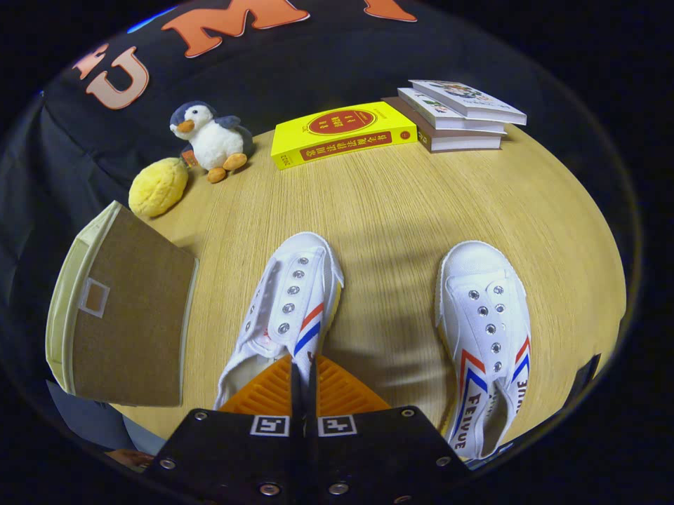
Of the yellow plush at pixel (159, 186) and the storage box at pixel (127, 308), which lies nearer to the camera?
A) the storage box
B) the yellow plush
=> A
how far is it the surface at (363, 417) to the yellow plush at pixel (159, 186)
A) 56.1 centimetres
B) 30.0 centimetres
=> A
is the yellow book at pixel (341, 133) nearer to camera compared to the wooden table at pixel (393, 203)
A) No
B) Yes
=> A
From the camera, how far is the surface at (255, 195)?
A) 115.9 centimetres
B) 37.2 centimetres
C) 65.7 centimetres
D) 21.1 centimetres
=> B
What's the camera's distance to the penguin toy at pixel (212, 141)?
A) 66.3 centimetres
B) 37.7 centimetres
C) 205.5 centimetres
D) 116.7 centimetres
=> B
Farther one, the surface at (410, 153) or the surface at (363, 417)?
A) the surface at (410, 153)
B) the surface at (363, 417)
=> A
